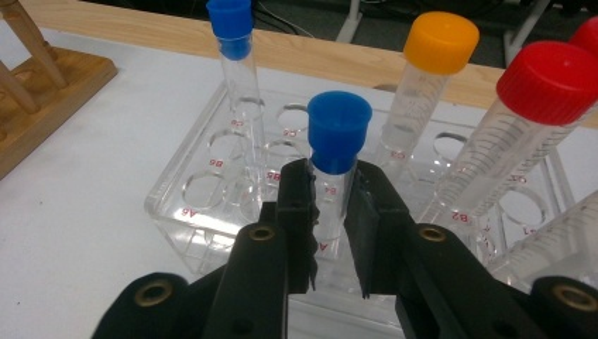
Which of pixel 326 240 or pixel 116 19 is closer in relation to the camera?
pixel 326 240

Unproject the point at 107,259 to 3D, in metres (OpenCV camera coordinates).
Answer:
(-0.109, 0.052, 0.174)

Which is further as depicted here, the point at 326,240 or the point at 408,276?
the point at 326,240

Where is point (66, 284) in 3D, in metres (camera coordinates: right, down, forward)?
(-0.126, 0.063, 0.166)

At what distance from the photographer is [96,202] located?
197mm

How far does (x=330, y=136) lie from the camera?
65 millimetres

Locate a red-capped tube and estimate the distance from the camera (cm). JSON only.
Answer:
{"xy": [521, 120], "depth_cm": 8.1}

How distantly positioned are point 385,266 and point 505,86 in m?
0.057

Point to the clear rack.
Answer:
(212, 212)

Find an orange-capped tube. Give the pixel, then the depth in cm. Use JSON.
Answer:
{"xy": [429, 78], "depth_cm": 10.3}

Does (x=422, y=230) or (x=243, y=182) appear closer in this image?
(x=422, y=230)

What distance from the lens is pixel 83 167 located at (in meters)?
0.214

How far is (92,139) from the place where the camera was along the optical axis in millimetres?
230

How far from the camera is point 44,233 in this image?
18.4 cm

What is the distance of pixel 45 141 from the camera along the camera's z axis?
228mm

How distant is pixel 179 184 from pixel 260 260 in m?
0.072

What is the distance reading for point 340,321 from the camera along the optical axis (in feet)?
0.509

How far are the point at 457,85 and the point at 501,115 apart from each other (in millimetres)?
248

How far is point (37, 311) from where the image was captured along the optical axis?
15.7 cm

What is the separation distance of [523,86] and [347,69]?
10.02 inches
